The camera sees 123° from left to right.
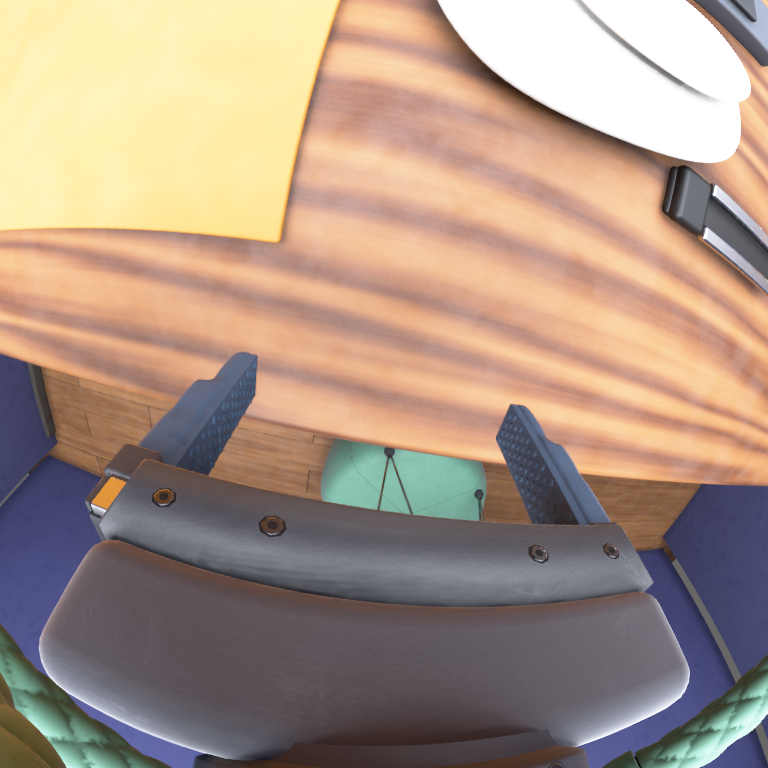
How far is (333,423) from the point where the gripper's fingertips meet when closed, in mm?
108

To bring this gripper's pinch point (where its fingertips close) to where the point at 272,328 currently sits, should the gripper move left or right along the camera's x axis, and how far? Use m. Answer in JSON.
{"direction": "left", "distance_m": 0.072}

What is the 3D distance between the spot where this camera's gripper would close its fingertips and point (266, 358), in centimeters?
11.2

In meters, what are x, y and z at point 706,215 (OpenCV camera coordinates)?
(0.241, -0.126, 0.169)

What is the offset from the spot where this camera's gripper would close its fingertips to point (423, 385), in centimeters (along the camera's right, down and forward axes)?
(2.6, -0.6, 8.7)

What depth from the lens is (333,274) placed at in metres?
0.206

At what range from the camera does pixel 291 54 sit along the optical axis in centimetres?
13.8

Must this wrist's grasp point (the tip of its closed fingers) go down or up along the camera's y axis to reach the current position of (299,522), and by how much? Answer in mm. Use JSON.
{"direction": "down", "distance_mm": 17}

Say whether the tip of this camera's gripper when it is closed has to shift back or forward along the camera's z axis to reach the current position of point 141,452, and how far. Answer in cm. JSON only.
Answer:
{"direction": "back", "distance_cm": 8.0}

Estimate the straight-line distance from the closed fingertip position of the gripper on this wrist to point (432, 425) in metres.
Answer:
0.110

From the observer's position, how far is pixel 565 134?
0.164 m

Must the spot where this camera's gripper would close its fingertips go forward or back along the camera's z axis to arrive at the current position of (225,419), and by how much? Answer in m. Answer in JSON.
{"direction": "back", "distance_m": 0.041}

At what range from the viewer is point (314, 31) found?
13.1 centimetres

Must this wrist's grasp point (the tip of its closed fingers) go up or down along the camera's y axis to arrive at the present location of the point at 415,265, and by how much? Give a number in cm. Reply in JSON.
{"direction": "up", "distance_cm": 7.7}

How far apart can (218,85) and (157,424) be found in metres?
0.198

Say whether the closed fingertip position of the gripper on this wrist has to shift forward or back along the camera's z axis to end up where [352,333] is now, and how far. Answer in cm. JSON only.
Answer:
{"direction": "forward", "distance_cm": 7.0}

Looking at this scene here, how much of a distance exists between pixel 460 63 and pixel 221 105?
0.142m

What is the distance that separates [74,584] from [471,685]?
0.190 ft

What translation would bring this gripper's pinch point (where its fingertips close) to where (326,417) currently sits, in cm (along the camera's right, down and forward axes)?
(-4.1, 1.7, 9.8)

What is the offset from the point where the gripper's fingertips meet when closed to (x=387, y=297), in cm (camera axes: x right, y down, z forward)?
(0.2, -5.9, 6.0)
